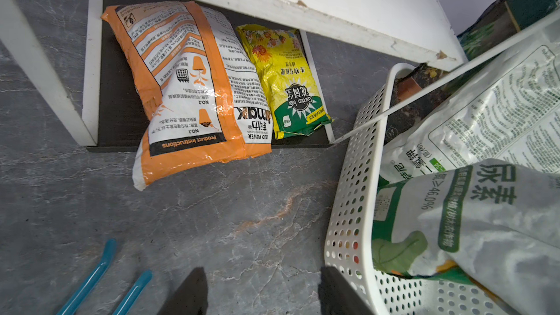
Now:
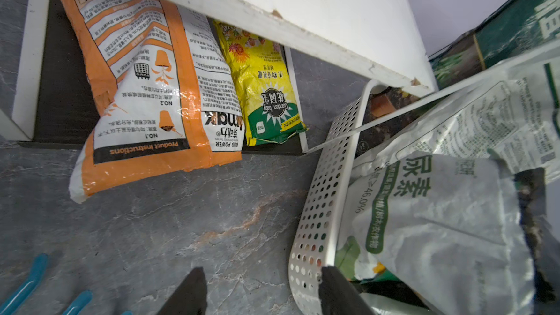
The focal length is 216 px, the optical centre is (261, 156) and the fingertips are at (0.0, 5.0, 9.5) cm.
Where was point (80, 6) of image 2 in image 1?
[127, 29]
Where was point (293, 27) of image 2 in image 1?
[316, 14]
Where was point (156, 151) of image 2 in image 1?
[199, 144]
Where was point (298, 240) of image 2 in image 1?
[332, 228]
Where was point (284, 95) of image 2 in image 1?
[307, 90]
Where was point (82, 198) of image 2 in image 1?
[143, 186]
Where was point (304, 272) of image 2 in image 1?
[342, 258]
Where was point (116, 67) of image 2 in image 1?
[159, 76]
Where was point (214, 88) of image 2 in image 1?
[243, 86]
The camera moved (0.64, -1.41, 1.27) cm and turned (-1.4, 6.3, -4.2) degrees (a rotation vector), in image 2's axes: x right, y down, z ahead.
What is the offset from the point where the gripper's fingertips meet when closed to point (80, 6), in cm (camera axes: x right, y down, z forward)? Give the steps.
Same point in image 1: (127, 29)
Lens distortion: small
With the camera's turn undone = (127, 29) rotated by (1.4, -6.3, 4.2) degrees = (100, 0)
Shift in x = 100 − 80 = 20 px
Pixels from centre = 100 − 261 = -161 px
Depth = (focal length × move right − pixels from centre × move ahead) ÷ shift = (216 × 0.64 − (-161) × 1.27) ÷ 20 = (138.24 − (-204.47)) ÷ 20 = 342.71 ÷ 20 = 17.1 cm
Right of the camera ≈ -14.4 cm
Down from the camera ≈ -11.2 cm
From the fingertips = (right, down, depth) − fingertips = (-14.4, -11.2, 17.1) − (0.0, 5.0, 9.5) = (-14.4, -16.2, 7.6) cm
Between the fingers? no
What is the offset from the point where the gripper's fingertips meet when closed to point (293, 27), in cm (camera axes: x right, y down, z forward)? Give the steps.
Same point in image 1: (316, 14)
Lens distortion: small, but non-square pixels can throw off triangulation
Depth ≈ 9.7 cm
Right of the camera ≈ 1.4 cm
Down from the camera ≈ -5.4 cm
From the fingertips = (right, down, depth) − fingertips = (1.4, -5.4, 9.7) − (0.0, 5.0, 9.5) = (1.4, -10.4, 0.2) cm
Between the fingers? no
